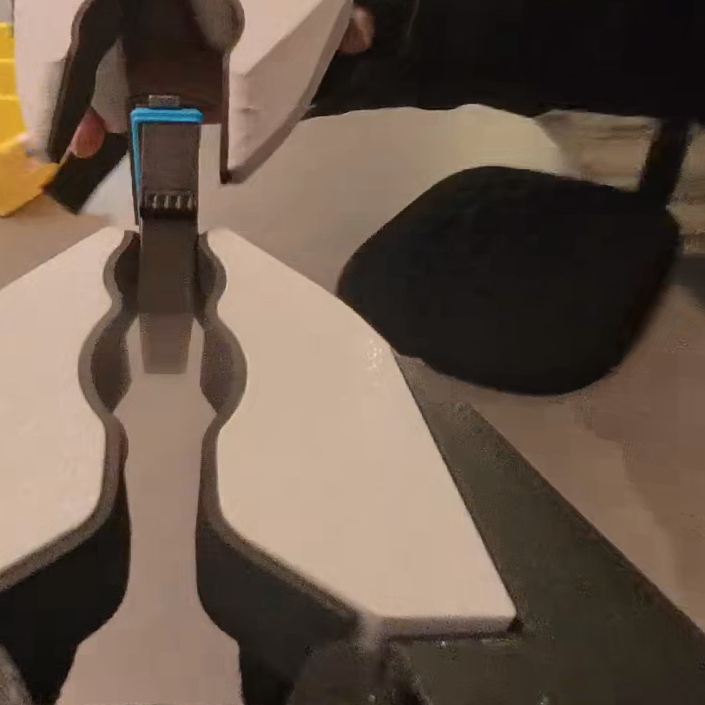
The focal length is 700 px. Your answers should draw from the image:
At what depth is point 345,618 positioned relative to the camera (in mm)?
68

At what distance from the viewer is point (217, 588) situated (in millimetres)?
76

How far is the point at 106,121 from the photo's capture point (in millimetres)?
192

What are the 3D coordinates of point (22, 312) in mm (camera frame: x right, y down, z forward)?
(-48, -6, 92)

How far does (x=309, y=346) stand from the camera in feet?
0.323

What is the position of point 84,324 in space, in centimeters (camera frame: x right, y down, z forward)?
(-3.9, -0.4, 9.3)

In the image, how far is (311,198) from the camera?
1.484ft

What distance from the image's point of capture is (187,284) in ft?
0.414

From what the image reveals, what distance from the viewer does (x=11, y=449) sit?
2.87 inches

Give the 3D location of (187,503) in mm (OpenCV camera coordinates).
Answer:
(-65, 56, 257)

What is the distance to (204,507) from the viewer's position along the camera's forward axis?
75mm

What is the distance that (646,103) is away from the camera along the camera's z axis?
1.271 ft
